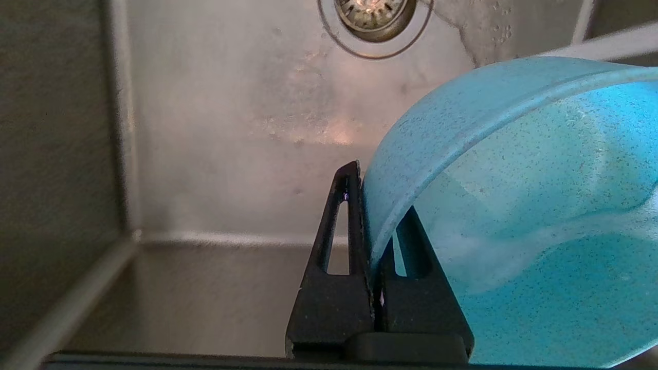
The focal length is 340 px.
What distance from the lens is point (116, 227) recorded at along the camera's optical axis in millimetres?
335

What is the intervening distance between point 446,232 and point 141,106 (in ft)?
0.99

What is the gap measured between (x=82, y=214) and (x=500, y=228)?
313 millimetres

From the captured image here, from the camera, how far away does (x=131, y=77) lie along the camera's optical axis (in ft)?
1.03

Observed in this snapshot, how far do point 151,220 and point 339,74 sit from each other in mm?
253

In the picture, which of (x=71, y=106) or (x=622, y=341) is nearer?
(x=622, y=341)

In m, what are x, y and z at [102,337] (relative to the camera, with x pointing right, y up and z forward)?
(-0.180, -0.117, 0.260)

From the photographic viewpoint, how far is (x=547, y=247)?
0.589 ft

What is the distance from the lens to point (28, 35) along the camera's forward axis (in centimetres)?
20.7

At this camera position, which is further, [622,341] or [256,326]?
[256,326]

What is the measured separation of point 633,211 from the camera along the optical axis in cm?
15.9

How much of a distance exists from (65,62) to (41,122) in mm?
53

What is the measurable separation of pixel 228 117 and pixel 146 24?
108mm

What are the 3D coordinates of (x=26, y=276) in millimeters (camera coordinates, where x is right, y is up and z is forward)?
(-198, -57, 215)

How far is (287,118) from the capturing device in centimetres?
35.1

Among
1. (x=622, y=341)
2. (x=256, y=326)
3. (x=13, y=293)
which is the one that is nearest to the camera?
(x=622, y=341)

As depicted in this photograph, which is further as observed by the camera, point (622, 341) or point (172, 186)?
point (172, 186)

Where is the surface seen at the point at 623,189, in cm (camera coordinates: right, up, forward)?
(13.8, -0.1, 15.7)

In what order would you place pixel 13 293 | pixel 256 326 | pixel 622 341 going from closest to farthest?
1. pixel 622 341
2. pixel 13 293
3. pixel 256 326

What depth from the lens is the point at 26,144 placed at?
209mm

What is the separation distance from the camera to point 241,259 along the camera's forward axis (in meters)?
0.36

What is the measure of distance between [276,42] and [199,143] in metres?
0.13

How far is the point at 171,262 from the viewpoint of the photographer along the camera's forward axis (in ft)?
1.12
